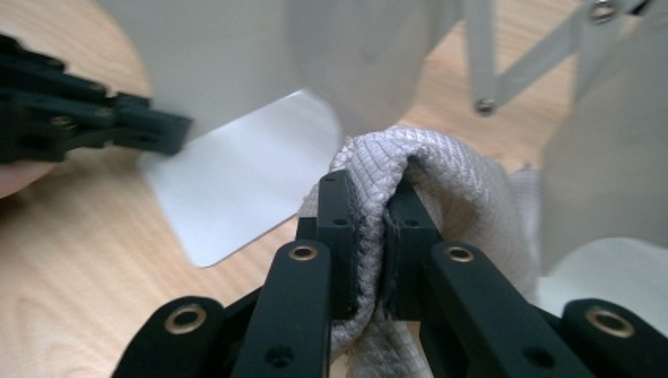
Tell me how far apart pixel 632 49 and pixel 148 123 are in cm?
21.7

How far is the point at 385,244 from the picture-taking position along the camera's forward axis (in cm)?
8.8

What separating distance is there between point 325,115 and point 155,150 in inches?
4.18

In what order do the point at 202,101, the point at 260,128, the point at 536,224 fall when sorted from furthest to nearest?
the point at 260,128 > the point at 202,101 > the point at 536,224

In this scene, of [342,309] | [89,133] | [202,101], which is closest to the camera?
[342,309]

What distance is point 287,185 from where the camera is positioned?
0.196m

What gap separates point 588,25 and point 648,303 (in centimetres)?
12.7

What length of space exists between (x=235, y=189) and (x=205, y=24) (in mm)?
87

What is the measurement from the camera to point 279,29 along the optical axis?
0.203m

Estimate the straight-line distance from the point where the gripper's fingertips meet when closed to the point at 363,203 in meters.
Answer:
0.020

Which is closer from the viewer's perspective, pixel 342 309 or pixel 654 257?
pixel 342 309

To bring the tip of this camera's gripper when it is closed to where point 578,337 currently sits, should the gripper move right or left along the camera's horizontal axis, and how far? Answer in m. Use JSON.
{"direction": "right", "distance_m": 0.031}

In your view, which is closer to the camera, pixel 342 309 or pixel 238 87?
pixel 342 309

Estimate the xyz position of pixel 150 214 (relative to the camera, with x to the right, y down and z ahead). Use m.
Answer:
(-0.099, 0.014, 0.185)

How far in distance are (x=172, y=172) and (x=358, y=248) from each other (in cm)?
15.4

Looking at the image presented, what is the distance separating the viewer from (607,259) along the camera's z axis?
168 mm

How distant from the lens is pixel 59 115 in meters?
0.146

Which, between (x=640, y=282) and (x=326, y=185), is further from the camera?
(x=640, y=282)

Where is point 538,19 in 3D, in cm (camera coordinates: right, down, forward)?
(18.4, -15.2, 30.3)

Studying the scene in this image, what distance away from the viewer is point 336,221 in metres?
0.080

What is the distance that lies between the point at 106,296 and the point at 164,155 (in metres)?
0.088

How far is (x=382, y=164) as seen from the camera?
9.5 cm

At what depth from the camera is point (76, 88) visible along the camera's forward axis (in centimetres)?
16.9

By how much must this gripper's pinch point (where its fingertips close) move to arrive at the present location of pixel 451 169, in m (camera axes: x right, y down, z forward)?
(0.024, -0.014, -0.017)

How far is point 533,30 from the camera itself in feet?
0.957

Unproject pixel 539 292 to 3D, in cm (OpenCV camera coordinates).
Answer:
(9.6, 4.7, 15.7)

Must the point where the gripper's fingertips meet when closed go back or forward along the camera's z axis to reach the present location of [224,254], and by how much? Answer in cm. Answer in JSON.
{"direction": "forward", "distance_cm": 5.9}
